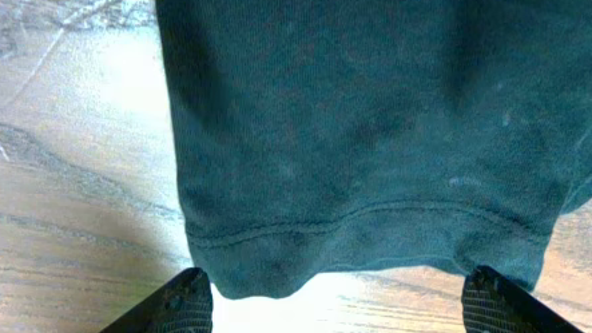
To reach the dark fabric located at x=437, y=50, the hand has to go right.
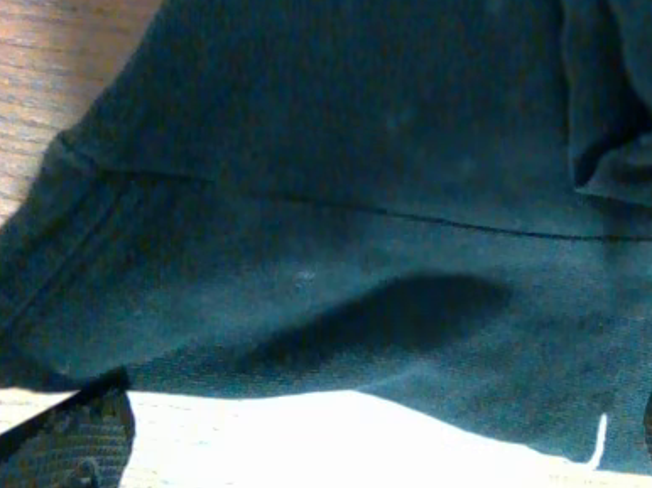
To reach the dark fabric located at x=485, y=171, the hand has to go right.
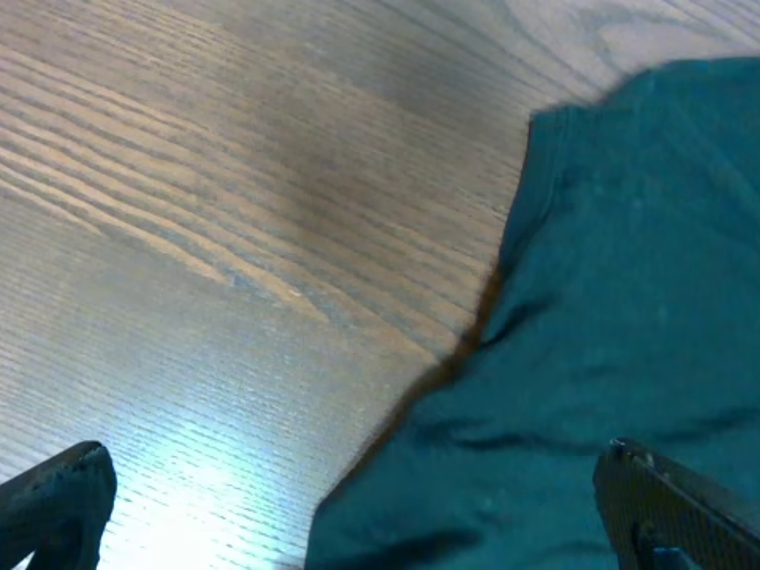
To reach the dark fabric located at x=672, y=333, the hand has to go right.
